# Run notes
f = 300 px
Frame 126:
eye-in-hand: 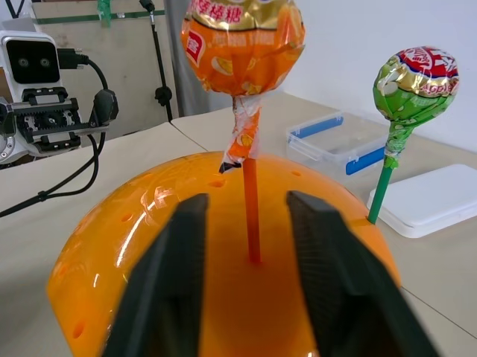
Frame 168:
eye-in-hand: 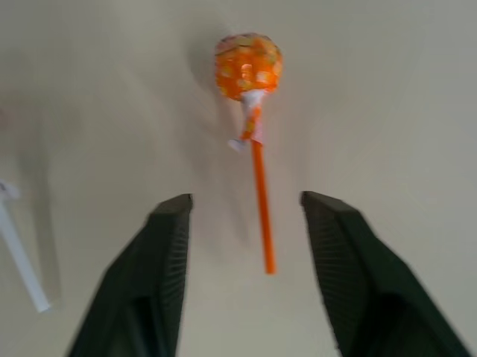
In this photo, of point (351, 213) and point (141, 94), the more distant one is point (141, 94).
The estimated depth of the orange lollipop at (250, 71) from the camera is 11.8 cm.
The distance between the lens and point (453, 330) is 5.9 cm.
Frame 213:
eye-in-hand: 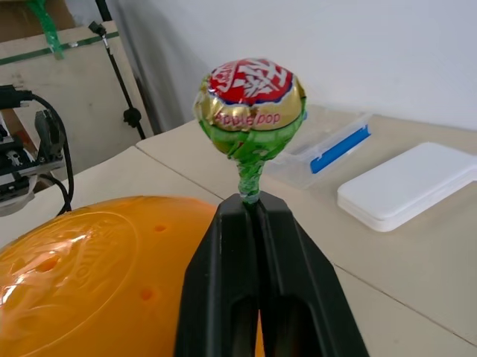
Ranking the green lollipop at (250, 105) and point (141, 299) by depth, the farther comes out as point (141, 299).
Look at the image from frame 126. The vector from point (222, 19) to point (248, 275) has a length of 7.9 cm.
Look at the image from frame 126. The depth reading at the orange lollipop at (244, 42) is 7.8 cm.
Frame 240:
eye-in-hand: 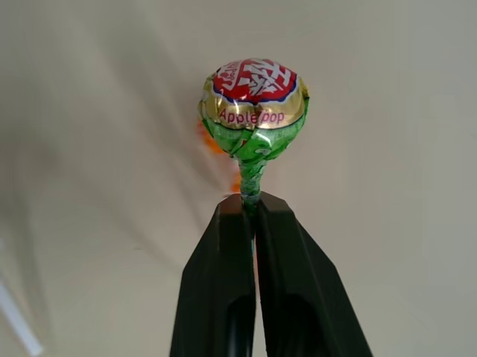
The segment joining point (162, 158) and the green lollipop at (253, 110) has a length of 7.4 cm.
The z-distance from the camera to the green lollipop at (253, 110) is 7.3 cm.
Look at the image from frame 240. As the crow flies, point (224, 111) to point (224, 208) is 2.7 cm.
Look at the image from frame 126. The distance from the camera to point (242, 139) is 9.4 cm.
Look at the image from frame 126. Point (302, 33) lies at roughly 8.4 cm from the camera.
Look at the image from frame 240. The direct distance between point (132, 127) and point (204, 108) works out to 6.7 cm.
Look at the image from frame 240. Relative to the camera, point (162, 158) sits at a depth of 13.6 cm.
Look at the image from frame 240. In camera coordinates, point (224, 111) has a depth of 7.5 cm.
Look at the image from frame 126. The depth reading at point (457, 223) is 36.3 cm.
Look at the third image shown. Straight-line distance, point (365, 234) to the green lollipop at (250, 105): 30.1 cm.
